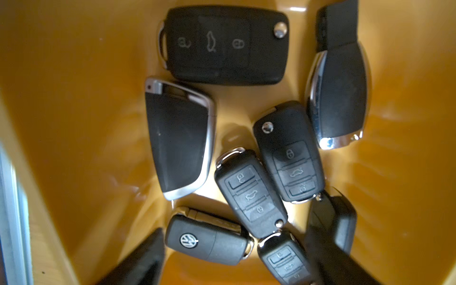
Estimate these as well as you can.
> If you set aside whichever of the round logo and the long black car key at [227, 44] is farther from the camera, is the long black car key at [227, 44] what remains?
Yes.
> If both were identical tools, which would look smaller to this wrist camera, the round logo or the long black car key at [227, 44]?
The round logo.
